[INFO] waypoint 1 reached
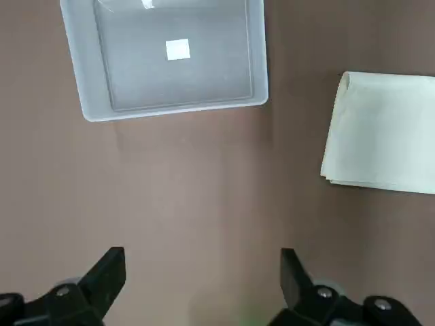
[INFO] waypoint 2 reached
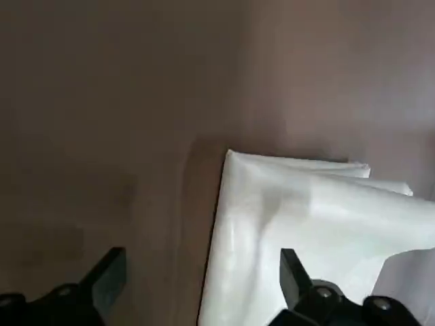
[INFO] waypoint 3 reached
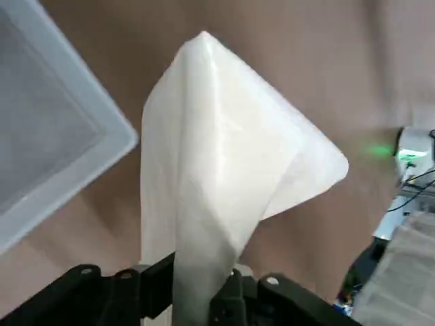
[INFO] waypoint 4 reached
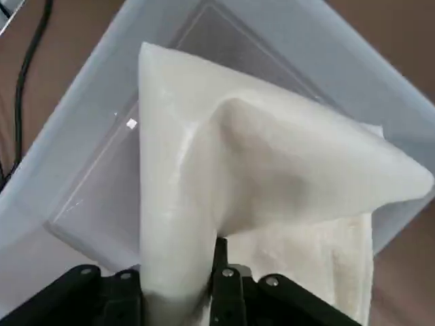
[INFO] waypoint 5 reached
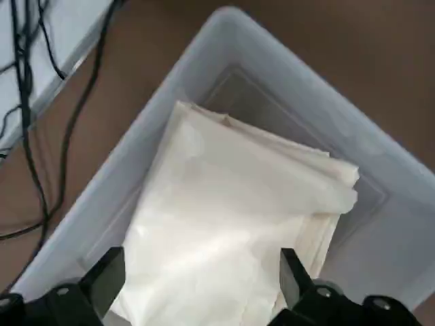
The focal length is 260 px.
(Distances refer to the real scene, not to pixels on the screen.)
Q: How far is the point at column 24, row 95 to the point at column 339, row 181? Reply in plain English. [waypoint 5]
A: It's about 35.0 cm.
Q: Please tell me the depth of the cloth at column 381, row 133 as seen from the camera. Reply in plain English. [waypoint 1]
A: Its depth is about 54.2 cm.
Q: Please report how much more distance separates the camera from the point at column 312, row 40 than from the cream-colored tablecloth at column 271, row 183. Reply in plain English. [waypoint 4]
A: My estimate is 3.8 cm.
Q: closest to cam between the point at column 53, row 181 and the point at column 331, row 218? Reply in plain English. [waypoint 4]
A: The point at column 331, row 218, by the look of it.
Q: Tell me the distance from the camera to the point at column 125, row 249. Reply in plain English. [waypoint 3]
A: 40.6 cm.
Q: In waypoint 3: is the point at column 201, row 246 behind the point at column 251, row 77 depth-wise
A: No
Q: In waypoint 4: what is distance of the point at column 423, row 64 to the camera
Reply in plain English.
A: Roughly 25.9 cm.
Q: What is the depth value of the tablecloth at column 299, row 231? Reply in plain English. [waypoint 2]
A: Its depth is about 20.1 cm.
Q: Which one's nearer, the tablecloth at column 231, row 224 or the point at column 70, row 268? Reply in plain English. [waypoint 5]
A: That would be the tablecloth at column 231, row 224.
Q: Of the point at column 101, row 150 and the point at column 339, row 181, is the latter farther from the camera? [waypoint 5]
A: No
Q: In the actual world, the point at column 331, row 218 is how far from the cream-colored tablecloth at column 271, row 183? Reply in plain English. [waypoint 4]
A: My estimate is 5.7 cm.
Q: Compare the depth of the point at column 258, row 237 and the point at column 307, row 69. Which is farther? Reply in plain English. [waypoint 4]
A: The point at column 307, row 69 is more distant.
